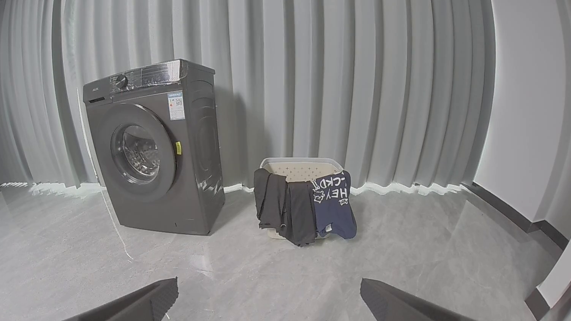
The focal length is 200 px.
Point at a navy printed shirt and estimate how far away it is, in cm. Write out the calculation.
Pixel: (333, 202)
Edges: (314, 209), (350, 204)
Span in pixels = √((350 − 314)² + (209 − 204)²) = 36 px
Real span ≈ 15.4 cm
Distance from the camera = focal length × real span ÷ span in pixels = 200 × 15.4 ÷ 36 = 85.6 cm
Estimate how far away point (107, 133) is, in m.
0.77
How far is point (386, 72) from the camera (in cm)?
110.7
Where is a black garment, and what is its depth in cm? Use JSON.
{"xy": [280, 204], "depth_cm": 80.8}
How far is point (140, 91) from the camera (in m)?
0.70
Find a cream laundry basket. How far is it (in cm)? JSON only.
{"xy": [299, 166], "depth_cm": 104.7}
